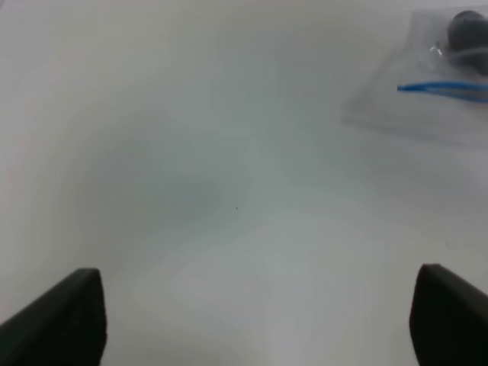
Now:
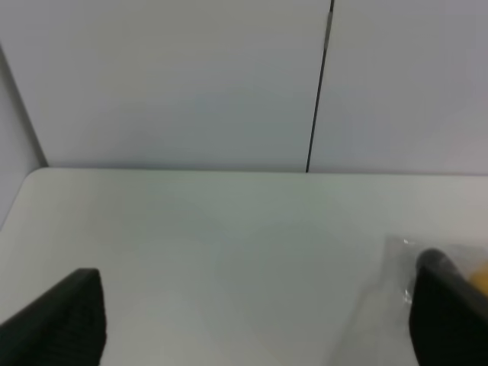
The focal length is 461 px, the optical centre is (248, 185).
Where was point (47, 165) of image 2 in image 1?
out of view
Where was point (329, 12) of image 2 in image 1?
out of view
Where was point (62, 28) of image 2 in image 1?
out of view
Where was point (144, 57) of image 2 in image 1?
out of view
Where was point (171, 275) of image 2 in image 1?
[179, 44]
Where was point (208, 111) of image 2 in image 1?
out of view
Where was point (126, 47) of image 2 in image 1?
out of view
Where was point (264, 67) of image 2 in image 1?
out of view
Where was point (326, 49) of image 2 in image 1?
out of view
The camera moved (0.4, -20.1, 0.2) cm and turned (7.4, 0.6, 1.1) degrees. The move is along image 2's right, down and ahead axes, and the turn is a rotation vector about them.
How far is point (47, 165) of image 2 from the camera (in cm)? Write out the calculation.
In image 1: out of view, so can't triangulate
Depth: about 73.4 cm
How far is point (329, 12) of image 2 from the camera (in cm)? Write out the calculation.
In image 1: out of view, so can't triangulate
Depth: about 54.0 cm
